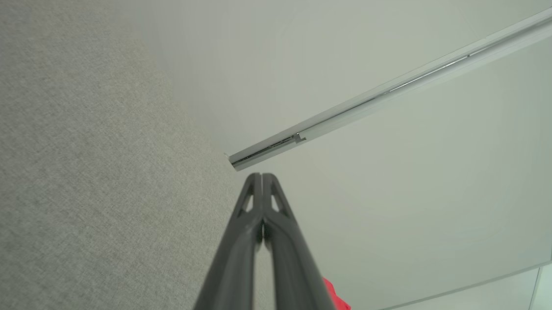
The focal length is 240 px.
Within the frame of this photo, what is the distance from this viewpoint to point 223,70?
2.265 ft

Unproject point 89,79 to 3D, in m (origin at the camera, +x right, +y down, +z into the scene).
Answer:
(-0.178, -0.073, 0.219)

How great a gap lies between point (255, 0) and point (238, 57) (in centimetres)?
14.5

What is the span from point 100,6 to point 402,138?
2.635 ft

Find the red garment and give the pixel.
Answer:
(338, 303)

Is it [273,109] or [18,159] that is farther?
[273,109]

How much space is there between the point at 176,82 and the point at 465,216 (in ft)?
3.612

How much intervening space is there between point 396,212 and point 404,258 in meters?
0.246

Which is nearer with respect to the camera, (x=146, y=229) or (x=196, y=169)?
(x=146, y=229)

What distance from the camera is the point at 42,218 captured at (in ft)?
0.446

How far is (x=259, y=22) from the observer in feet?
2.096

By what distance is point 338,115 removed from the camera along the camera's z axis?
0.761 metres

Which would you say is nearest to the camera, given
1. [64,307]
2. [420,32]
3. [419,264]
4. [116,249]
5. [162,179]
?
[64,307]

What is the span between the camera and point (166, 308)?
18.8cm

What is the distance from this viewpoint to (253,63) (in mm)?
684

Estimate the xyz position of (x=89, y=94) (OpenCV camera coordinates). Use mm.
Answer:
(-171, -56, 210)

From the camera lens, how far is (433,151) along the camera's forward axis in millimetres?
780

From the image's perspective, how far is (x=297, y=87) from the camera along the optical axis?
2.355 ft

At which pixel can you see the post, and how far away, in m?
[394,91], 0.721 m
